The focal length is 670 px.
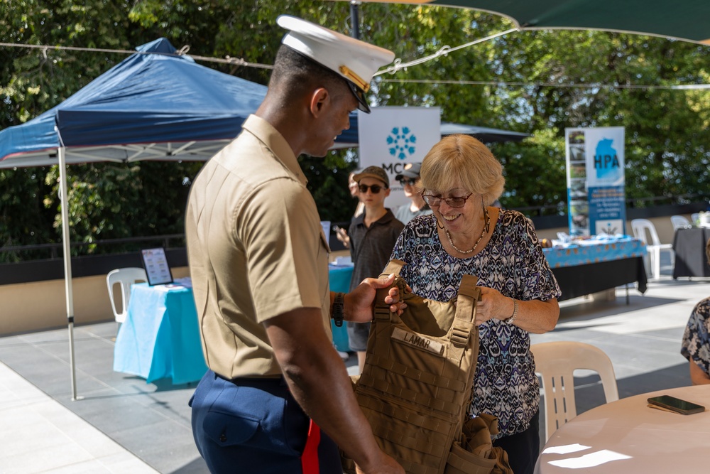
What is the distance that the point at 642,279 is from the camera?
344 inches

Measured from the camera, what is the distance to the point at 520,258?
2104 mm

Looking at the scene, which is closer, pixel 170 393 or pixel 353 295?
pixel 353 295

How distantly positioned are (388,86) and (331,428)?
11.1m

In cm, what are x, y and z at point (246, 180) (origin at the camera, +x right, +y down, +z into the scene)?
(-20, -10, 121)

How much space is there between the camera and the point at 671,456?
1.68m

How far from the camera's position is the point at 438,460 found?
5.03ft

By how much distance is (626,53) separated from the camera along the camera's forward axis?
19.4m

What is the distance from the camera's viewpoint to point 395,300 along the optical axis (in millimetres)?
1782

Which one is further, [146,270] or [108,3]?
[108,3]

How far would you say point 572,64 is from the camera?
17625mm

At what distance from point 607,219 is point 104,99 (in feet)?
23.3

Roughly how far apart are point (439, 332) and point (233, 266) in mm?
715

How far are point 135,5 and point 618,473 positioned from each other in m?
11.6

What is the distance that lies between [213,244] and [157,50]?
6511mm

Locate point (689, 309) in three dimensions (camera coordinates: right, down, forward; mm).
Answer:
(4096, 886, 8219)

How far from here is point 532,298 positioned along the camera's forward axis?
6.78ft

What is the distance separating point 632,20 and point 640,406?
3.46 metres

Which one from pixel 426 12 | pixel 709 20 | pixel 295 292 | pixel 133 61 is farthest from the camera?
pixel 426 12

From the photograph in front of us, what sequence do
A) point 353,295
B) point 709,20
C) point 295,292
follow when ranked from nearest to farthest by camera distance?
1. point 295,292
2. point 353,295
3. point 709,20

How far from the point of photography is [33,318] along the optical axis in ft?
28.9

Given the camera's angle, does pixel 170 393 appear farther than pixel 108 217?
No

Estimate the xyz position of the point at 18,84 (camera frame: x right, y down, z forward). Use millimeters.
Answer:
(-5595, -2523, 11156)
